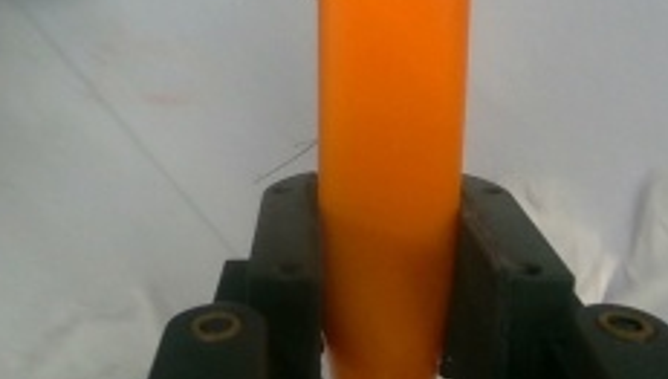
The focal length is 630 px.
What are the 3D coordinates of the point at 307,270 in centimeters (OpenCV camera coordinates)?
(-0.3, 1.0, 7.8)

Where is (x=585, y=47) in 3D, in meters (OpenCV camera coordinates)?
(0.086, -0.048, 0.215)

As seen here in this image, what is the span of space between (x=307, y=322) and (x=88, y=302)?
0.578 ft

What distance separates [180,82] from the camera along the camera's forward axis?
0.249 meters

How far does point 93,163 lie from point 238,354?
201 millimetres

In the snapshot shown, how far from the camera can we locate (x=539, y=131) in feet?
0.688

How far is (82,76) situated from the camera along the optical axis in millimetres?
261

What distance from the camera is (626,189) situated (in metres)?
0.198

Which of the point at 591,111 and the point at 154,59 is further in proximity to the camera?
the point at 154,59

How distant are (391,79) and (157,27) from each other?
0.198 m

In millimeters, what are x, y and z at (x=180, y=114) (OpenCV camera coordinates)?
(-60, -29, 245)

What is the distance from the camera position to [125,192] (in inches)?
9.44

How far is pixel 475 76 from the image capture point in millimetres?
221

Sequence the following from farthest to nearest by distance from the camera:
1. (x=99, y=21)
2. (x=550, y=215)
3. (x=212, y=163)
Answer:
1. (x=99, y=21)
2. (x=212, y=163)
3. (x=550, y=215)

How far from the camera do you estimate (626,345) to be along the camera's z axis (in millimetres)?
68

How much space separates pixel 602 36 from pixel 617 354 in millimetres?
175

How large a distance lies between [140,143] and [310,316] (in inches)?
7.33

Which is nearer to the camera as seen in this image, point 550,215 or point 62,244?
point 550,215

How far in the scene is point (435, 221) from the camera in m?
0.092

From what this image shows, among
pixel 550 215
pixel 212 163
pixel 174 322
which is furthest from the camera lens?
pixel 212 163

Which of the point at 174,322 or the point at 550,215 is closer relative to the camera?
the point at 174,322

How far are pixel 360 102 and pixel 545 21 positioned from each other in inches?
6.25

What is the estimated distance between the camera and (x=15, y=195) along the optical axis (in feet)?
0.822
